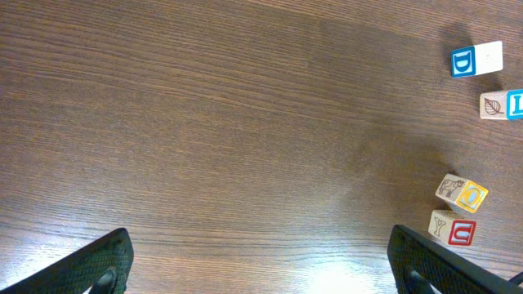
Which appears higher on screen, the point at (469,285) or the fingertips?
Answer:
the fingertips
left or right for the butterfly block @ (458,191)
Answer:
right
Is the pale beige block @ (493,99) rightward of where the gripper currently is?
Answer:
yes
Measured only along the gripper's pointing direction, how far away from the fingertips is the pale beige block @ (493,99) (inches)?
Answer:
8.5in
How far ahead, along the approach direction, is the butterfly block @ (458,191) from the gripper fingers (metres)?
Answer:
0.171m
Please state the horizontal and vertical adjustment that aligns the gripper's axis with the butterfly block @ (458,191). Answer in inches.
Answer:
8.6in right / 4.0in down
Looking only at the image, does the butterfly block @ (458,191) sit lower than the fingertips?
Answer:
no
